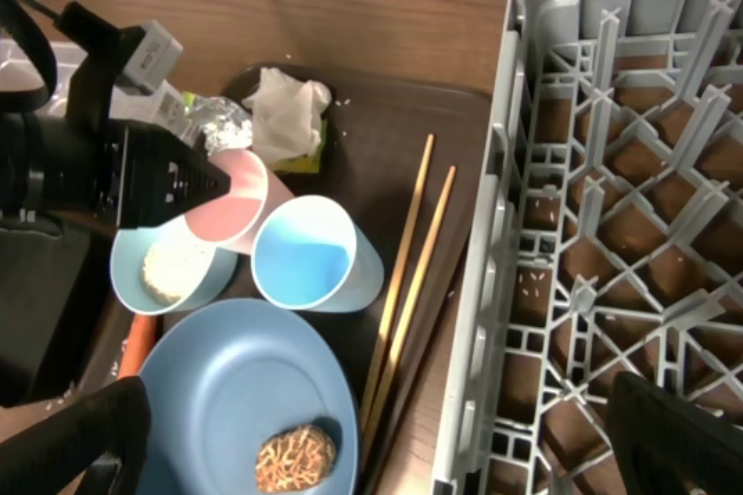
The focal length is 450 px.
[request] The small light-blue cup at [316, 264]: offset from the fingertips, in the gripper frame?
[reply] Left by 1.9 in, then down by 3.4 in, then forward by 9.5 in
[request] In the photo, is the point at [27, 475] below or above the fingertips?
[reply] Below
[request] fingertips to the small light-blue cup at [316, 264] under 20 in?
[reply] Yes
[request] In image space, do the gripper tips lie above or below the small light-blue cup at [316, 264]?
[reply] Below
